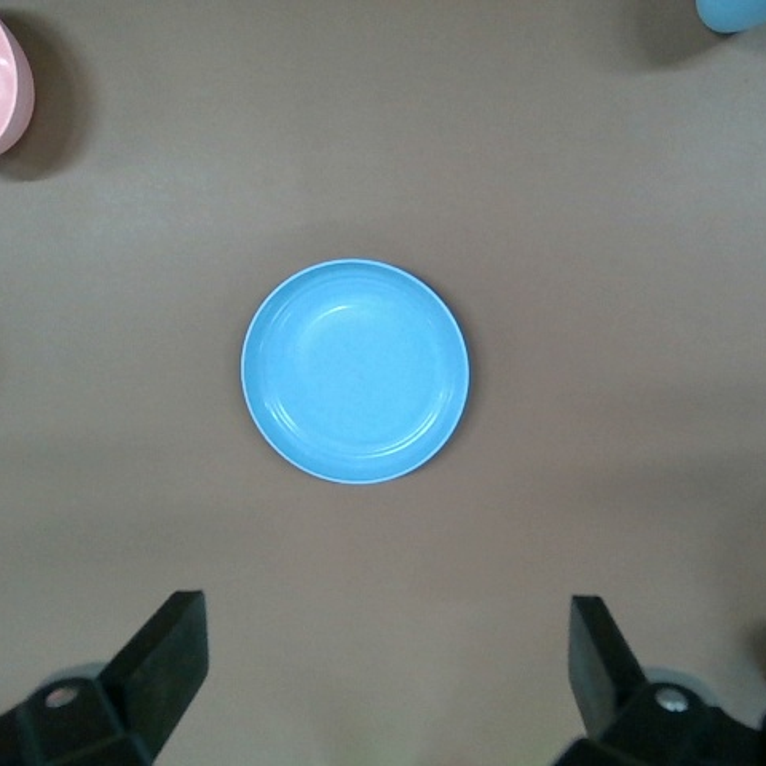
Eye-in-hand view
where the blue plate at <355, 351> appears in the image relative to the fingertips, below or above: above
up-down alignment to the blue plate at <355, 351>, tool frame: up: 4 cm
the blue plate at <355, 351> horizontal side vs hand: left
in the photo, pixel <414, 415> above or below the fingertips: above
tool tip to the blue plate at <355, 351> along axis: 40 cm
